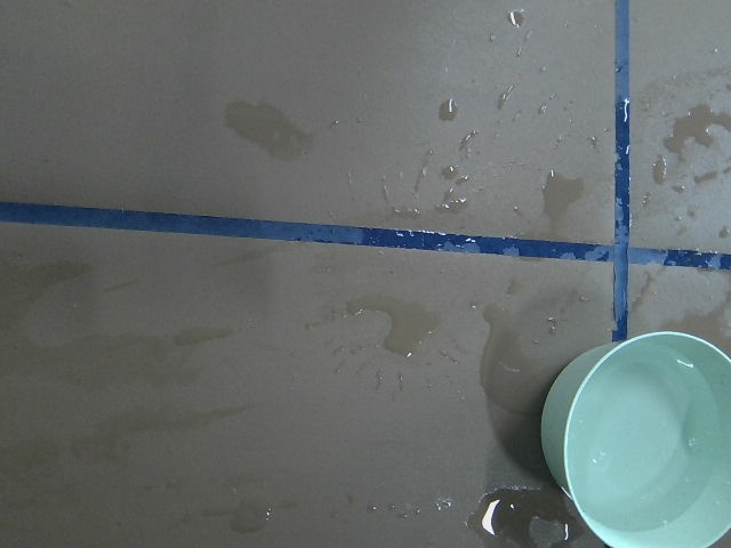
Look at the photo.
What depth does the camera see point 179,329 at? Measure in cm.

27.5 centimetres

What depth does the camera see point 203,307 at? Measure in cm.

27.7 centimetres

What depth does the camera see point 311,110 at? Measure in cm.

29.2 centimetres

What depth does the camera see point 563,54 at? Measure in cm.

32.3 centimetres

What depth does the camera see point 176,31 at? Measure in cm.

27.9 centimetres

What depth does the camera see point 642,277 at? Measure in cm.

32.9 centimetres

